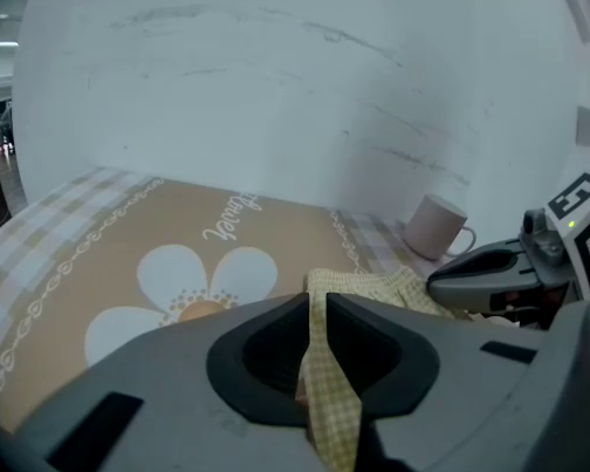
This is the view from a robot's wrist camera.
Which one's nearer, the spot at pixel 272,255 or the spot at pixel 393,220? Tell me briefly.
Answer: the spot at pixel 272,255
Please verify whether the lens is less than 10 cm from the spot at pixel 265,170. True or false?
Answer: False
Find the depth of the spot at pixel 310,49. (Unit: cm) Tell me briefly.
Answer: 16.9 cm, roughly.
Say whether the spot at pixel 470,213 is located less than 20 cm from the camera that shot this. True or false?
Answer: False
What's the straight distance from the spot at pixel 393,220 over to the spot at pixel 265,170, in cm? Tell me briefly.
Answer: Roughly 27.9 cm.
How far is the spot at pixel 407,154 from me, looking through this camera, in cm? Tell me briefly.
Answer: Around 26.3 cm.
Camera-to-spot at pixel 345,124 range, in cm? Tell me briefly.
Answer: Somewhere near 23.5 cm.
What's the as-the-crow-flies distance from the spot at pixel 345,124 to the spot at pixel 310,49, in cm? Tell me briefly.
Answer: approx 12.7 cm
